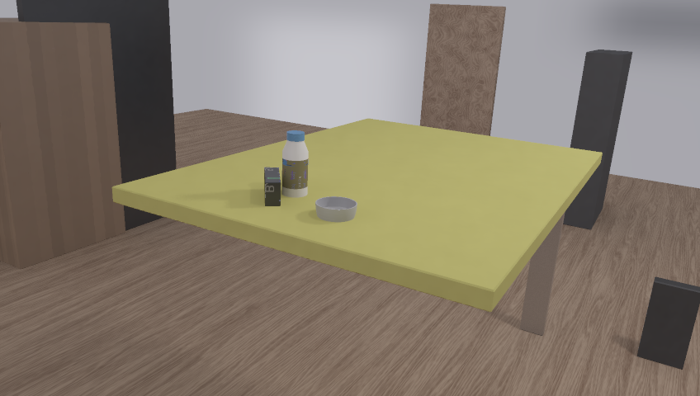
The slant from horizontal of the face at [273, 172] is 0 degrees.
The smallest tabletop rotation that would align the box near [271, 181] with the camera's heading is 10 degrees.
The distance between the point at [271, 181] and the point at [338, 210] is 13 cm.
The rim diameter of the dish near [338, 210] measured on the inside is 6 cm.
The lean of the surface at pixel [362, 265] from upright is 0 degrees.
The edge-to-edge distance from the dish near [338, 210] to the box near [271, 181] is 6 cm.
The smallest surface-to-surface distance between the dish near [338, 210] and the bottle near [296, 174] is 7 cm.
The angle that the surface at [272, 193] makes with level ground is 90 degrees.
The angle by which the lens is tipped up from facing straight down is 72 degrees.
